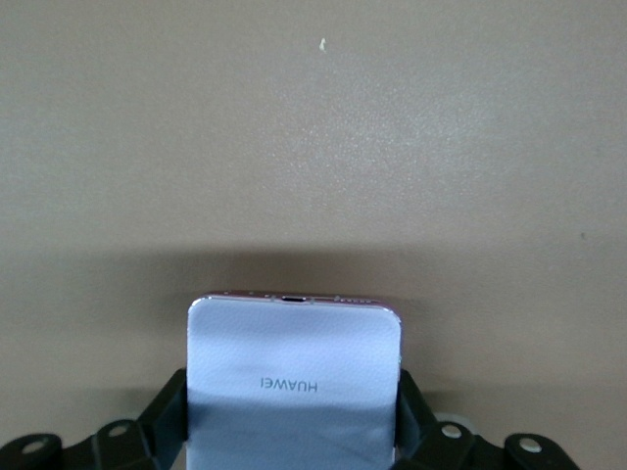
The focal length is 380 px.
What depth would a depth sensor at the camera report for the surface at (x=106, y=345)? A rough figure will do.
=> 15 centimetres
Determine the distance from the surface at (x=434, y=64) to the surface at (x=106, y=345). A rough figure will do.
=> 16 centimetres
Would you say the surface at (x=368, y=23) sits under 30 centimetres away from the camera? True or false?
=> true
